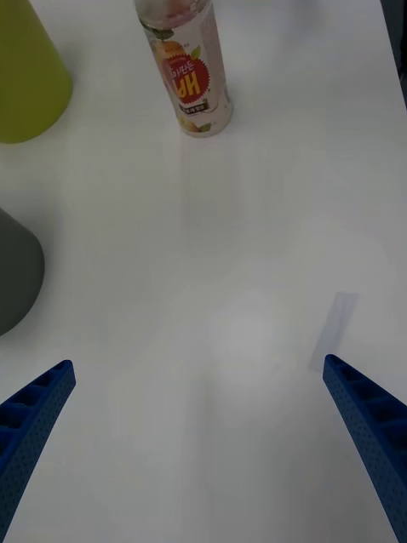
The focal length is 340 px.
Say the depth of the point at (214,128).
Around 400 mm.
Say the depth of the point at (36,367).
Around 370 mm.
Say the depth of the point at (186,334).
Around 344 mm.
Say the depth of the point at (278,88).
Around 412 mm.
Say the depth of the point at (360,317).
Around 313 mm.
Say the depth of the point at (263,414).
Around 304 mm.
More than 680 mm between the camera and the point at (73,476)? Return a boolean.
false
